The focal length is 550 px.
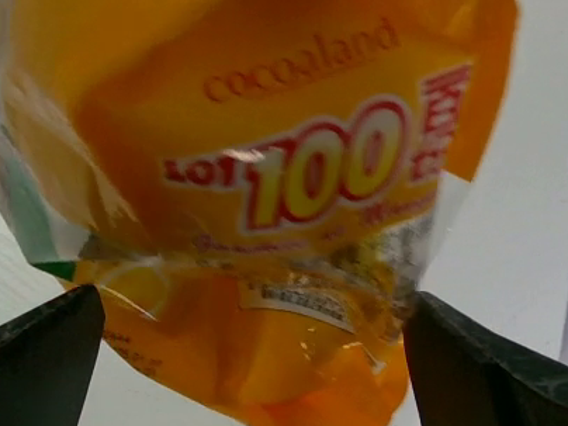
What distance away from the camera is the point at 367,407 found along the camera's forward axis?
153 mm

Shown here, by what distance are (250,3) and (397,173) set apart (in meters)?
0.039

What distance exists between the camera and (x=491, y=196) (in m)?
0.365

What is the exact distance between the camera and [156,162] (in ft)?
0.292

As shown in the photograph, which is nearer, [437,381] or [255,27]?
[255,27]

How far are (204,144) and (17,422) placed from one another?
63 mm

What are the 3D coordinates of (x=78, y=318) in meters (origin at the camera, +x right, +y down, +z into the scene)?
(-0.050, 0.025, 0.130)

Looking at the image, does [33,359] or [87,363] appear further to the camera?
[87,363]

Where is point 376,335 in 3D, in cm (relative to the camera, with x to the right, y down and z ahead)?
(2.3, 3.0, 13.5)

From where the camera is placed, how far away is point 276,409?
144 mm

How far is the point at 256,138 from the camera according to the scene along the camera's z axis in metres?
0.089

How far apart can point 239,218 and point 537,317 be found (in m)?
0.523

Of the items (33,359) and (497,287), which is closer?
(33,359)

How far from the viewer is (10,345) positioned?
0.098 m

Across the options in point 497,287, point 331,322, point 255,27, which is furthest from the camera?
point 497,287

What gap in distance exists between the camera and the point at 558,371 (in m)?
0.089

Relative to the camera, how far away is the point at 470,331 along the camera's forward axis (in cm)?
10.8

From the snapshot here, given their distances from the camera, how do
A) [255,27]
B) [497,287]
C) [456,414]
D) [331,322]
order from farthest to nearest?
[497,287] > [331,322] > [456,414] > [255,27]

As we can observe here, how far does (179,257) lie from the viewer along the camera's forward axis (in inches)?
4.17

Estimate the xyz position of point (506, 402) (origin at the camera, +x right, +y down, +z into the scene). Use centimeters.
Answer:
(3.4, 2.9, 8.3)

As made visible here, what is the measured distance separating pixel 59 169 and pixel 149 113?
26mm

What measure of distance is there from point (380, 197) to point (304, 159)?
0.71 inches
